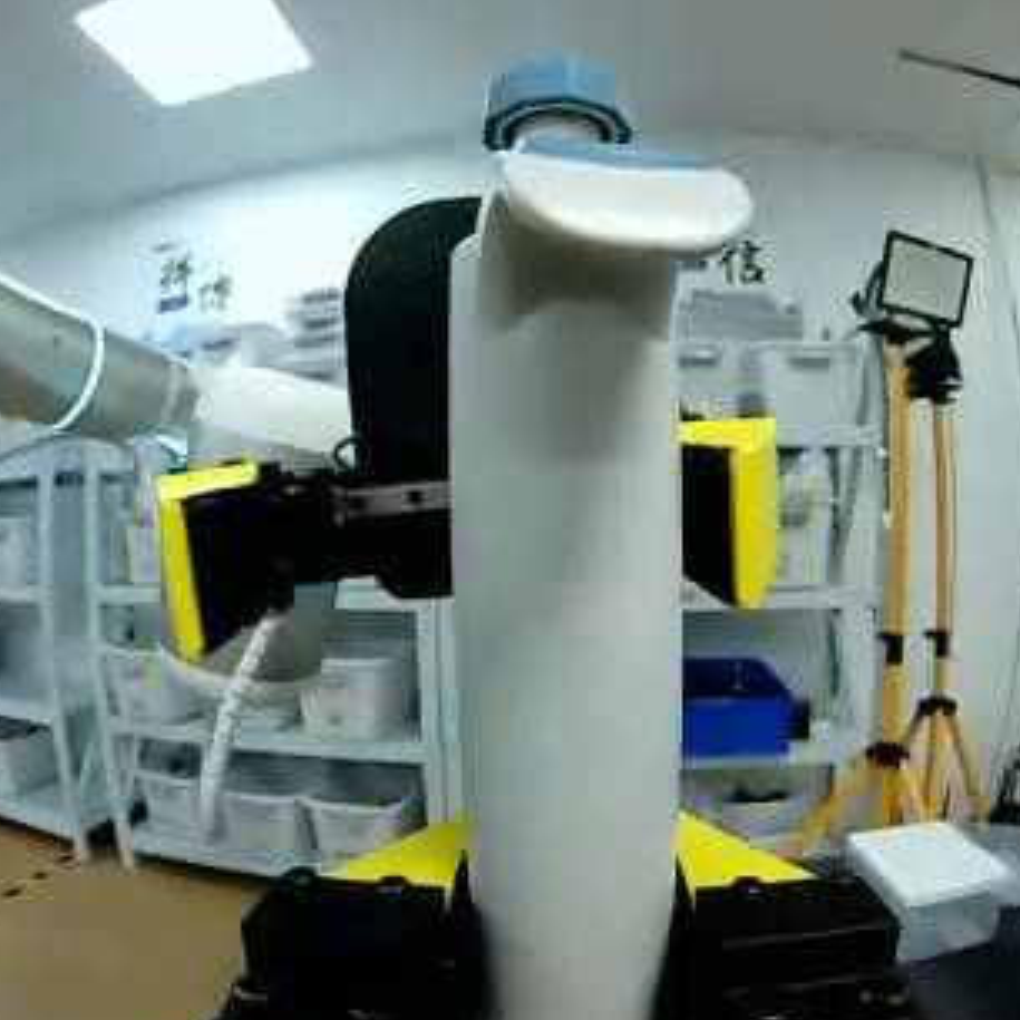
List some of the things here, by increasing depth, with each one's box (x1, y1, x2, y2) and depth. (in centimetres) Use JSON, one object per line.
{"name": "white storage bin", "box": [849, 823, 1013, 963], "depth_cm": 44.1}
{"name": "yellow tripod", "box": [793, 334, 987, 856], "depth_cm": 160.4}
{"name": "blue plastic bin", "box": [682, 655, 796, 756], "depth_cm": 167.4}
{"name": "white storage bin", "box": [752, 341, 863, 441], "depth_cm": 175.2}
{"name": "white storage bin", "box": [676, 341, 742, 418], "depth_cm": 178.1}
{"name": "white storage bin", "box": [308, 766, 421, 870], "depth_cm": 181.8}
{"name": "white storage bin", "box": [301, 642, 415, 739], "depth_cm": 182.2}
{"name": "white storage bin", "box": [221, 756, 314, 870], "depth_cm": 183.2}
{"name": "white storage bin", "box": [104, 645, 201, 722], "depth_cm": 185.4}
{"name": "white storage bin", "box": [137, 749, 201, 839], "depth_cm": 192.2}

